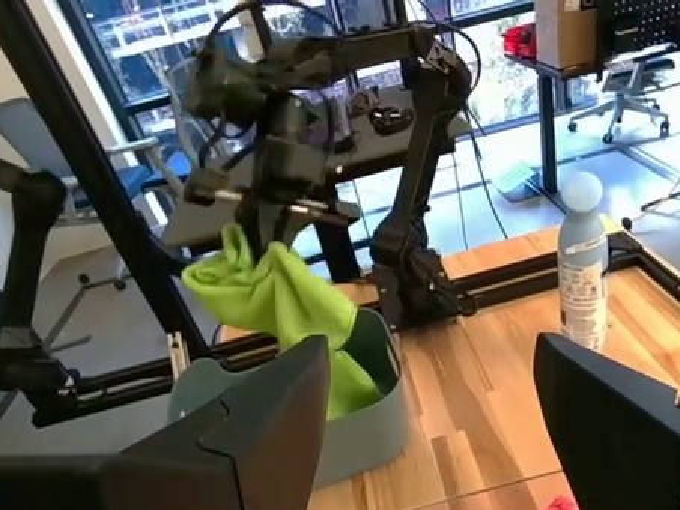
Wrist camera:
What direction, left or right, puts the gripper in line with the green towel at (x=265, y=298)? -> left
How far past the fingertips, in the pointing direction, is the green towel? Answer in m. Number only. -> 0.337
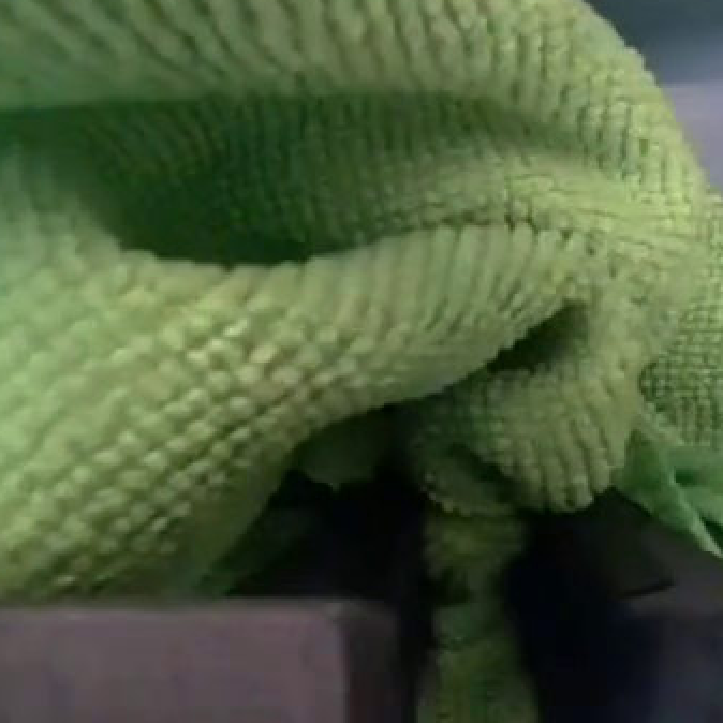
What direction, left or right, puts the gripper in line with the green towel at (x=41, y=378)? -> left
